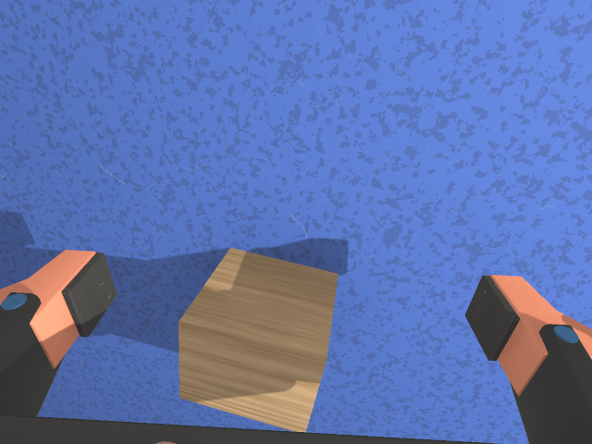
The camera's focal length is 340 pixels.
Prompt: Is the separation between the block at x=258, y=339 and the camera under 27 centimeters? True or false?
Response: true

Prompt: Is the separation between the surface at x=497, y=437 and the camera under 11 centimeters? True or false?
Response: false

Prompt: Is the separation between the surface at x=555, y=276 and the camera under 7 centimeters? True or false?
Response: false

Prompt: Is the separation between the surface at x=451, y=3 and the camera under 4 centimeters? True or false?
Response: false

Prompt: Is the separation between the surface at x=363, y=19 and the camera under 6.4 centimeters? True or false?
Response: false

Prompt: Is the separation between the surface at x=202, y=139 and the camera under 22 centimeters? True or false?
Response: true

